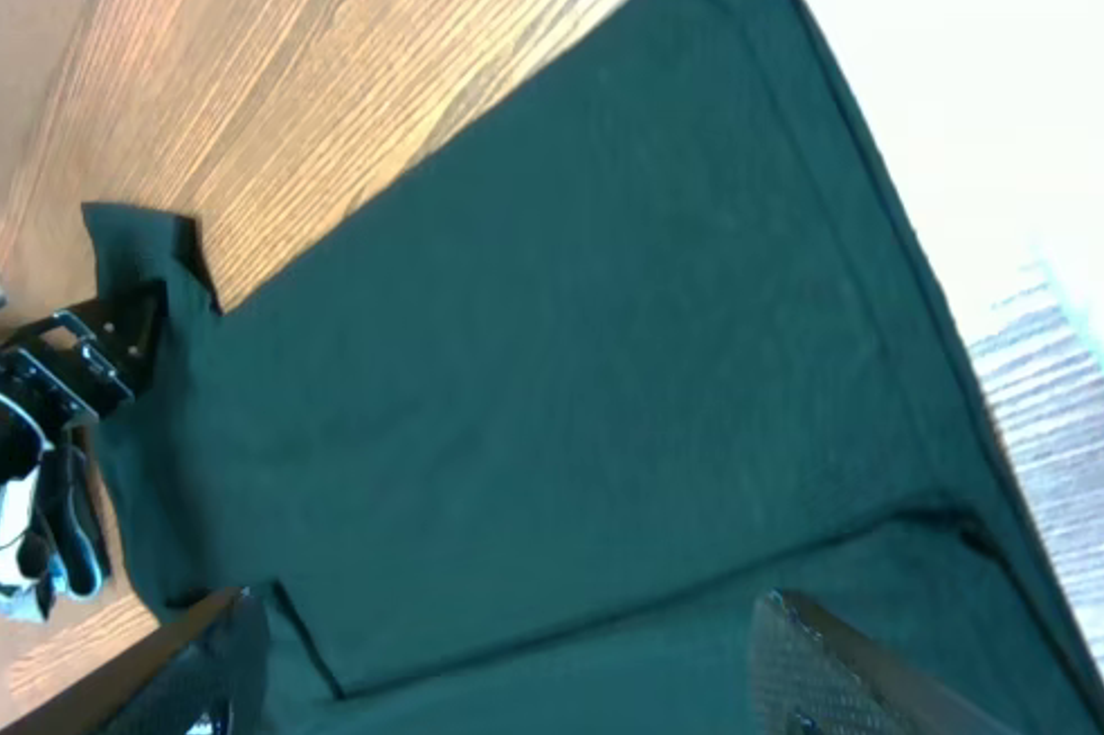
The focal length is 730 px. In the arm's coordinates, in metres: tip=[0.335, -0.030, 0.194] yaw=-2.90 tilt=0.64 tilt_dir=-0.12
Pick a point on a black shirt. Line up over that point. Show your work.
Black shirt: at (578, 342)
Spot straight below the gripper: (836, 356)
Gap right in the image ≈ -0.106 m
Gap up in the image ≈ -0.007 m
Image right, in the arm's axes = (cos(yaw), sin(yaw)) = (cos(-2.90), sin(-2.90)) = (-0.971, -0.239)
Image up, in the arm's axes = (-sin(yaw), cos(yaw)) = (0.239, -0.971)
Move = gap right × image right + gap up × image up = -0.106 × (-0.971, -0.239) + (-0.007) × (0.239, -0.971) = (0.101, 0.032) m
New position = tip + move = (0.335, -0.030) + (0.101, 0.032) = (0.436, 0.002) m
Distance to move = √(0.101² + 0.032²) = 0.106 m
Already lined up (within 0.02 m)? 0.106 ≥ 0.02, so no
